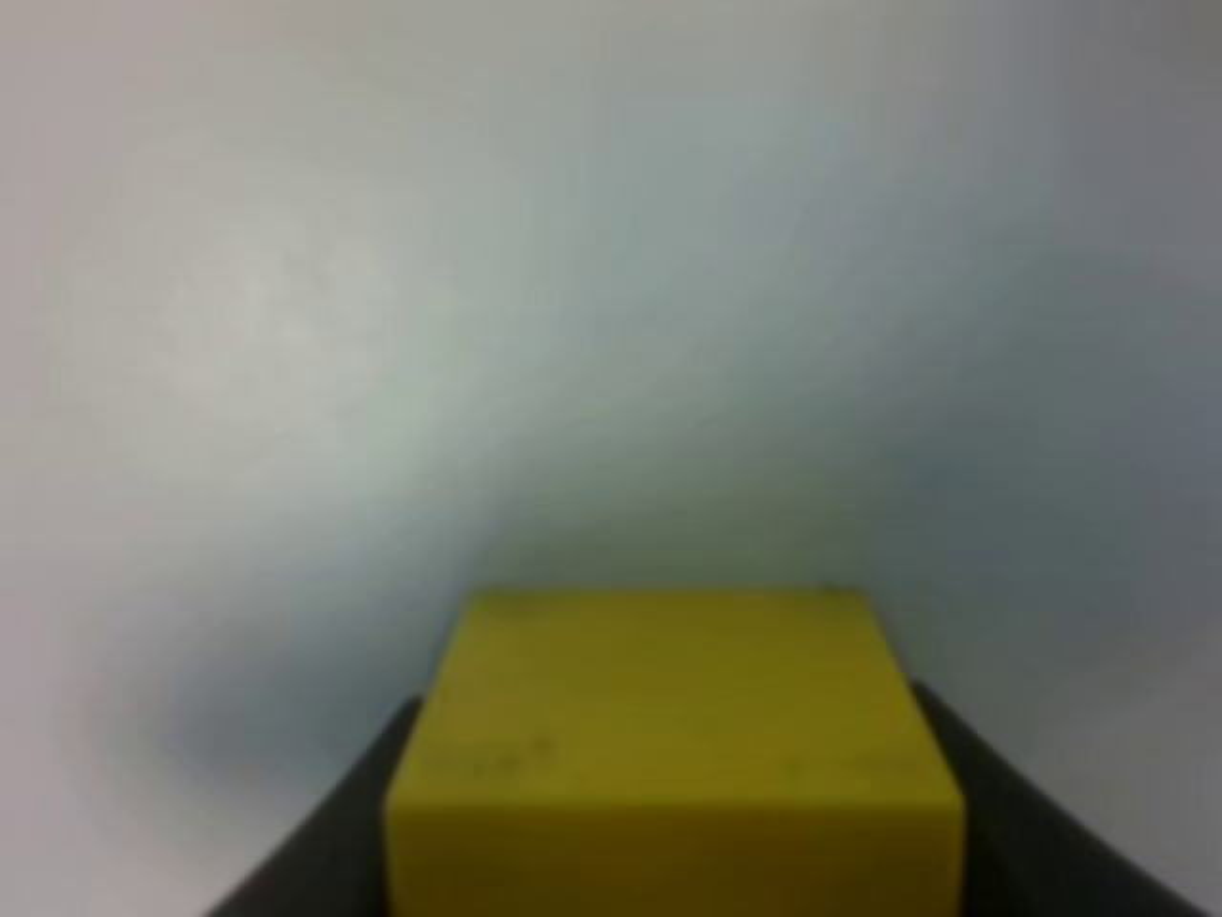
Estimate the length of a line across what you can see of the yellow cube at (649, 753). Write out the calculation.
True span ≈ 4.3 cm
Edge pixels: (407, 753), (938, 753)
Span in pixels = 938 - 407 = 531 px
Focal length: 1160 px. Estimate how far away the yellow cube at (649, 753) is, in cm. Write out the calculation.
Depth = focal length * true span / span in pixels = 1160 * 4.3 / 531 = 9.4 cm
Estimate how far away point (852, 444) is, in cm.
11.3
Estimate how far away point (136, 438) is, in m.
0.112
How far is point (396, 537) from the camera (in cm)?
11.6
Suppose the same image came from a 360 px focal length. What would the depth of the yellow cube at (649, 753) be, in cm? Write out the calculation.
Depth = focal length * true span / span in pixels = 360 * 4.3 / 531 = 2.9 cm
